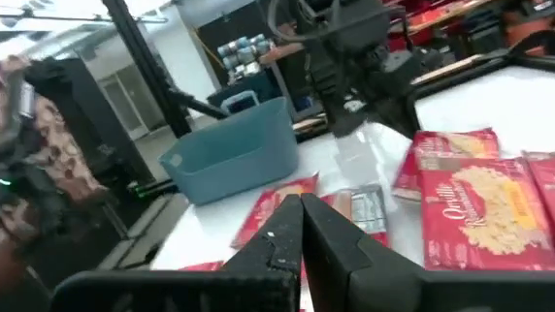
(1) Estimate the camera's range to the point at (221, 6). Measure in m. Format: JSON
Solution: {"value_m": 3.678}
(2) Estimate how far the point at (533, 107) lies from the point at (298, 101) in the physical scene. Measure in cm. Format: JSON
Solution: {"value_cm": 244.8}
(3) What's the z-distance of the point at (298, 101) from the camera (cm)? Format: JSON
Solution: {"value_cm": 286.7}
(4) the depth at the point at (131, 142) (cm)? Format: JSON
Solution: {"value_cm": 323.4}
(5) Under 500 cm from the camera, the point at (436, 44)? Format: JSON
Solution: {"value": true}
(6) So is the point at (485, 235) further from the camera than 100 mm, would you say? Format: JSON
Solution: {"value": true}
